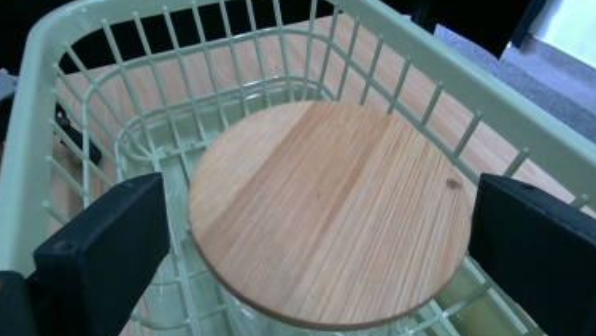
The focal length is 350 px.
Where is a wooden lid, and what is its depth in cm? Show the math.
Position in the image: (331, 210)
Edges: (189, 207), (469, 224)
Span in the image = sqrt((469 - 189)^2 + (224 - 207)^2) = 281 px
Physical span ≈ 6.6 cm
Depth = focal length * physical span / span in the image = 350 * 6.6 / 281 = 8.2 cm
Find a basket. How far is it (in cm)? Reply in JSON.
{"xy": [199, 72], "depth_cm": 45.7}
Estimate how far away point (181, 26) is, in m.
1.179
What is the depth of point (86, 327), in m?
0.062
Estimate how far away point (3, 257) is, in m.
0.117
